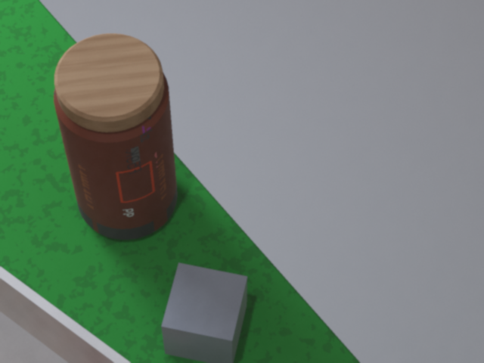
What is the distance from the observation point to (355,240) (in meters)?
1.569

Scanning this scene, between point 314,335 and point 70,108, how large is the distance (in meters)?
0.223

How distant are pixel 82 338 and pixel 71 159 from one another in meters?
0.116

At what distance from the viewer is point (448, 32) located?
1749mm

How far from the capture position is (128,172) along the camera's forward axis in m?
0.710

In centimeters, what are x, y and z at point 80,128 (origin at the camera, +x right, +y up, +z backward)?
(-9.5, 3.1, -67.8)

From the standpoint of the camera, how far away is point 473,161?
163.4 centimetres

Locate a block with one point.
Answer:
(204, 314)

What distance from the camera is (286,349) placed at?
2.462ft

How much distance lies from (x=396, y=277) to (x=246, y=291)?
82.9 cm

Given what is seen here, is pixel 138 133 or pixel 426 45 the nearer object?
pixel 138 133

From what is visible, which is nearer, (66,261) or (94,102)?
(94,102)

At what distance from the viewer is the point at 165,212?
2.557 ft

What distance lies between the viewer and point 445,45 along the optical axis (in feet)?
5.698

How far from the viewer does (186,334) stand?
713 millimetres

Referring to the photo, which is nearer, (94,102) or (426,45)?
(94,102)

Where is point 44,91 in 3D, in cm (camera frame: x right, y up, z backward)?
(-14.6, 6.7, -85.2)

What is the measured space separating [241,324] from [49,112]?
0.720 ft
